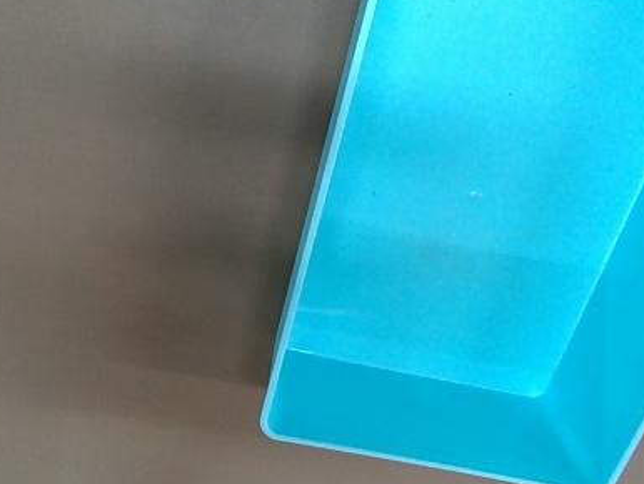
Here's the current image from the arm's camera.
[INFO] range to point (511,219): 47.8 cm.
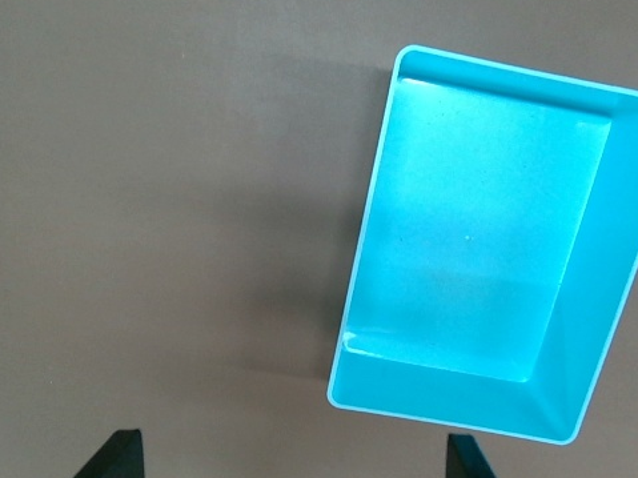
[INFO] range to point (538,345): 55.4 cm.
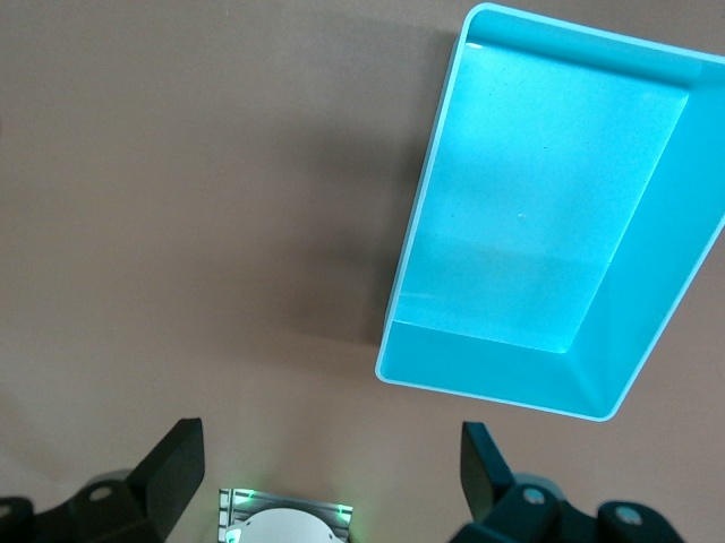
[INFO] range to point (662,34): 37.8 cm.
